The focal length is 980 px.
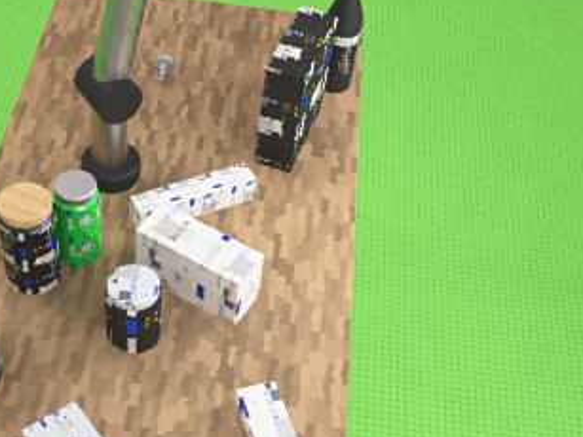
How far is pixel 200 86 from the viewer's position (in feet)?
5.47

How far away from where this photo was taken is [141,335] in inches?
49.26

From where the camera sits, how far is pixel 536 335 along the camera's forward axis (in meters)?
2.45

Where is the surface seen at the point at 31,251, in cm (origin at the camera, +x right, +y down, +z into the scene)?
(-34.1, 4.3, 125.9)

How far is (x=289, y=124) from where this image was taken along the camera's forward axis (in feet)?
4.86

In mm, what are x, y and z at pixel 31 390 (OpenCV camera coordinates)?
(-335, 221, 1227)

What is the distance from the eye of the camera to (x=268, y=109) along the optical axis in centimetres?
147.3

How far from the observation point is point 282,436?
1.20 meters

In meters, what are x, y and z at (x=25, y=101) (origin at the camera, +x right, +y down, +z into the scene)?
(-0.438, -0.193, 1.594)

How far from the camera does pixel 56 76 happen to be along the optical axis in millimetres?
1644

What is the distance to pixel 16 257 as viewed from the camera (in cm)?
126.8

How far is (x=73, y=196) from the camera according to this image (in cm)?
126.9
